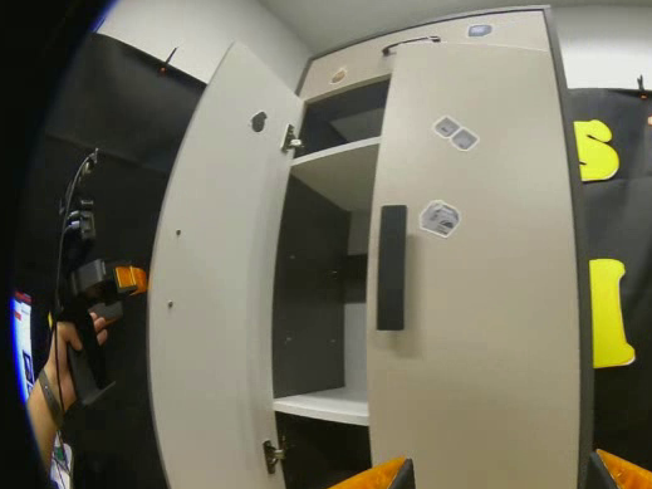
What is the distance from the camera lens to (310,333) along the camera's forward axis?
72.0 centimetres

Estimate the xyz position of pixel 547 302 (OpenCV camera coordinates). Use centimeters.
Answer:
(21.9, 6.4, 35.1)

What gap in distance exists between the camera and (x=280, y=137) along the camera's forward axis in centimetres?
68.8

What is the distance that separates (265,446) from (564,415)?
454 millimetres

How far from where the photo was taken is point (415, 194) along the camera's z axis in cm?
43.7

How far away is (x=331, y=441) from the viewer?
677 millimetres

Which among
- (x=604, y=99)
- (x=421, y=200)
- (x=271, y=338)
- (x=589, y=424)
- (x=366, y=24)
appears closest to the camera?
(x=589, y=424)

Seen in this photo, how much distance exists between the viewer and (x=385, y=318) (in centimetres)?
38.6

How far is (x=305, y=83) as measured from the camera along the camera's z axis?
30.34 inches

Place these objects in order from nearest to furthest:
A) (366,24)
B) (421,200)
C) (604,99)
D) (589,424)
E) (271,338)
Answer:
(589,424), (421,200), (271,338), (604,99), (366,24)

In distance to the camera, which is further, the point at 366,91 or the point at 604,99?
the point at 604,99

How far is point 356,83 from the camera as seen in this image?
0.67 meters

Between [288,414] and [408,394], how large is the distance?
0.33 metres

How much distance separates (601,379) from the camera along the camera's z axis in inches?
26.98

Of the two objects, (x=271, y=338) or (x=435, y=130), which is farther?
(x=271, y=338)

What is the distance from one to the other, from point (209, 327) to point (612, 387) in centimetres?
84.6

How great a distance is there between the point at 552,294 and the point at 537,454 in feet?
0.63

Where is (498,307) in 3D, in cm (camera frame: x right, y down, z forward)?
(17.1, 7.1, 36.7)

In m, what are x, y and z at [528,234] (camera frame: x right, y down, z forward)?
(0.210, -0.016, 0.382)

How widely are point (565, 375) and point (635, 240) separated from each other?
680mm

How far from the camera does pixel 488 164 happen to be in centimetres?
42.8

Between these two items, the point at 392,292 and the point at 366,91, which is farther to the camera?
the point at 366,91

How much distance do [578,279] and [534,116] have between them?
24.6 cm
